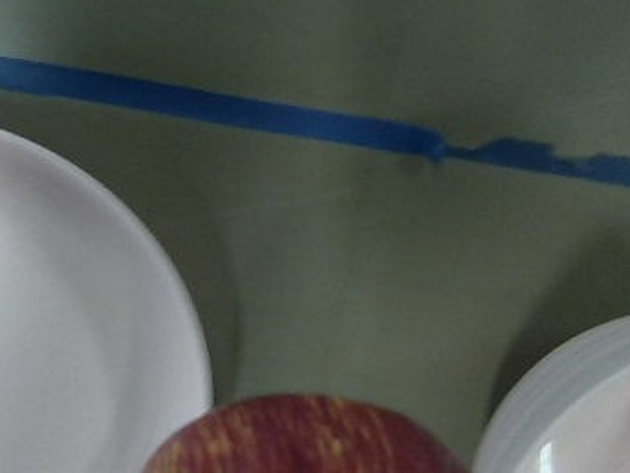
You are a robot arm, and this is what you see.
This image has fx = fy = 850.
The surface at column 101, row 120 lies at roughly 10.9 in from the camera.
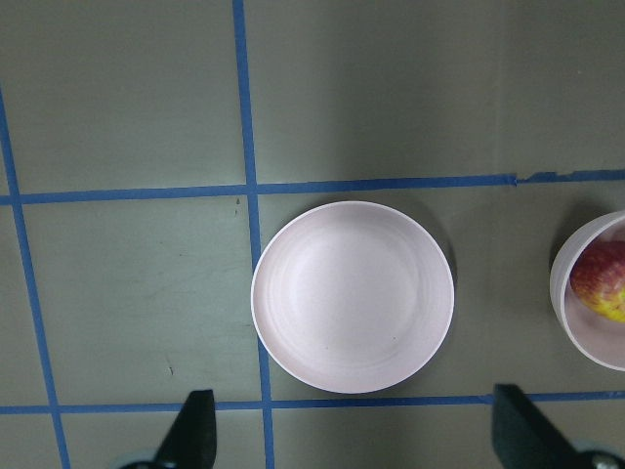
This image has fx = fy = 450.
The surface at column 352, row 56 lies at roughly 16.5 in from the camera.
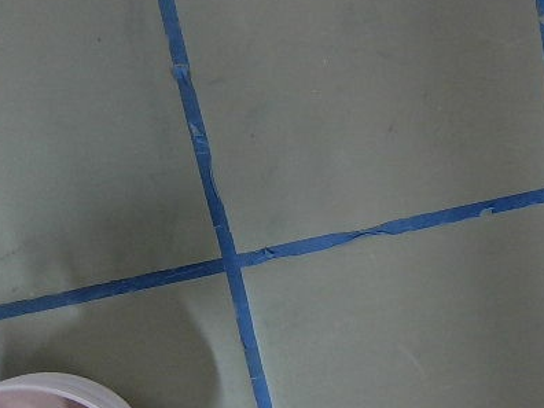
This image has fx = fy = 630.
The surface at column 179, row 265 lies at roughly 17.2 in from the camera.
